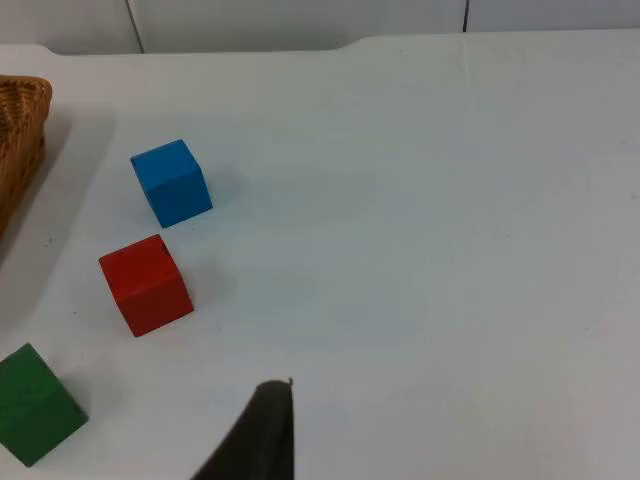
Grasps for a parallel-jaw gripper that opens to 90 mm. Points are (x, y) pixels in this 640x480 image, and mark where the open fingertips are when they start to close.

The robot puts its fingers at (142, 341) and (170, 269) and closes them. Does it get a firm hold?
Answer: No

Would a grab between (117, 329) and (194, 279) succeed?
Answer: Yes

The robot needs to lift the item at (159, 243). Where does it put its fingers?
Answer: [[105, 310], [193, 272]]

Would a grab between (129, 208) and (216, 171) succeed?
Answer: Yes

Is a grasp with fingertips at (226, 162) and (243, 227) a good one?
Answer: No

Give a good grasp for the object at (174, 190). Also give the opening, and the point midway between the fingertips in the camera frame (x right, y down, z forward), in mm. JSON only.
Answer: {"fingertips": [[135, 203], [210, 174]], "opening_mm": 72, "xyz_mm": [-132, -63, 556]}

